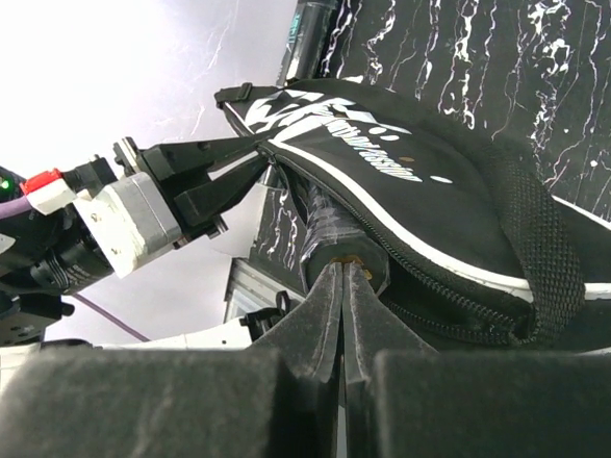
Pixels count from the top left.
Operator: Which direction and how far sideways to align the fingertips with the zipper at 495,317 (metres)? A rough figure will do.
Robot: 0.05 m right
Operator: Is the bag at 520,275 right of the gripper or left of it?
Robot: right
